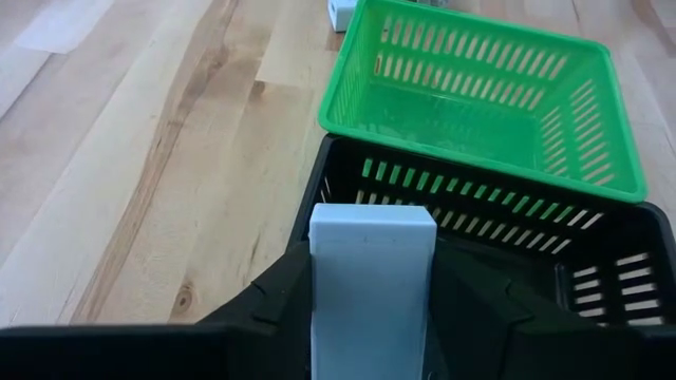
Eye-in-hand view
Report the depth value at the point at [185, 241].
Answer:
about 7.2 in
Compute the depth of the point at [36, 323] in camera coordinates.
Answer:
about 6.2 in
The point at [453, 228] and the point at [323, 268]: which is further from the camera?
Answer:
the point at [453, 228]
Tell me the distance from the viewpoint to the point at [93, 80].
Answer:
about 9.1 in
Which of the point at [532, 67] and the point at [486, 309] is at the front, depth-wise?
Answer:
the point at [486, 309]
